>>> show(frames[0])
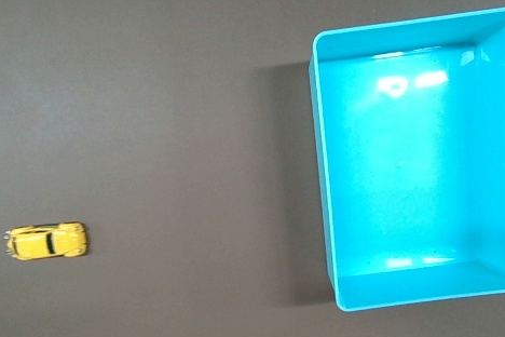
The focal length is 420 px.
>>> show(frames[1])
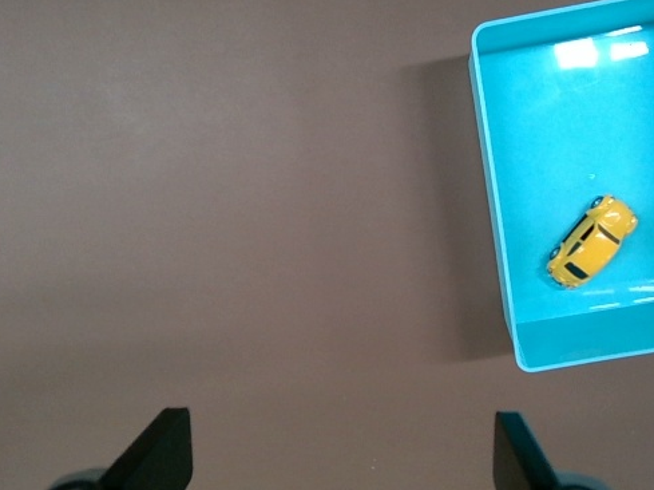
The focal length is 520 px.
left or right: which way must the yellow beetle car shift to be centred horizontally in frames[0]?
right
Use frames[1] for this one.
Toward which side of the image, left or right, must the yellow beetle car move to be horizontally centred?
left
